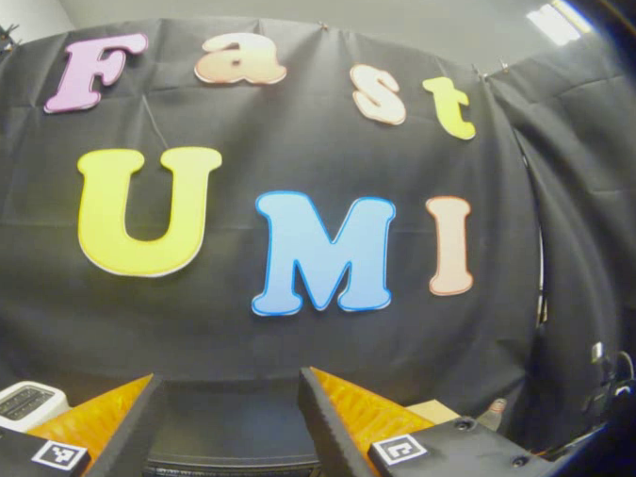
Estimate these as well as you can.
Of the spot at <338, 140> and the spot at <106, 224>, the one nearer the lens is the spot at <106, 224>.
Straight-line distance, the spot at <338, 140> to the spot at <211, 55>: 46.8 centimeters.
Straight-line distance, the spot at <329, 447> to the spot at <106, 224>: 65.8 centimeters.
